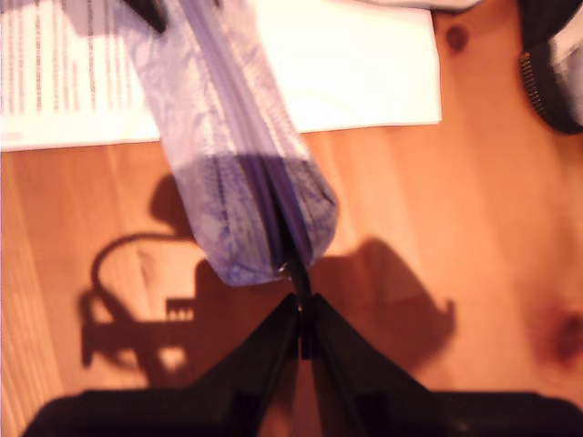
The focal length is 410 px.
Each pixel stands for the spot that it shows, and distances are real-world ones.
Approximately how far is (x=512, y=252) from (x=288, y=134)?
16.2 cm

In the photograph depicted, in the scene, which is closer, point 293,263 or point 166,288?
point 293,263

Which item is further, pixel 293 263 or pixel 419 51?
pixel 419 51

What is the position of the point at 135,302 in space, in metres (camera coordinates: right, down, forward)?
(-0.080, 0.040, 0.203)

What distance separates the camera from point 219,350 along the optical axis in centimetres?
20.6

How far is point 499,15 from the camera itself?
0.24m

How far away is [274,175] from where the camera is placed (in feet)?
0.41

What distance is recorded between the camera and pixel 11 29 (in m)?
0.21

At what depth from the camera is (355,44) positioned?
226 mm

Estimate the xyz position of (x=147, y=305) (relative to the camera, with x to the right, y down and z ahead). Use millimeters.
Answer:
(-74, 42, 204)

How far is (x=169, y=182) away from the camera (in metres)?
0.21

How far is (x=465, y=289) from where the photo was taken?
0.22 meters

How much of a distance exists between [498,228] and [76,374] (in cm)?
22.8

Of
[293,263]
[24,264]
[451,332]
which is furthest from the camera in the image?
[451,332]

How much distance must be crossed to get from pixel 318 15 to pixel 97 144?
0.440 ft

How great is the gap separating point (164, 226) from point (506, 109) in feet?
0.65

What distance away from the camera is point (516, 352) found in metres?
0.22

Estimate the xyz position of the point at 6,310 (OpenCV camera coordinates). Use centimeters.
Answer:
(-13.8, 4.3, 19.6)

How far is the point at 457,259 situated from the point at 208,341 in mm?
138

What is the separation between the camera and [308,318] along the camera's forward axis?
116 mm

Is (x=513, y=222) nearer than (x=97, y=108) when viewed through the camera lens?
No

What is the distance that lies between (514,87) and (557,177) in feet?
0.18

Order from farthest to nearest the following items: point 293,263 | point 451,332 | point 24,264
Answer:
point 451,332
point 24,264
point 293,263
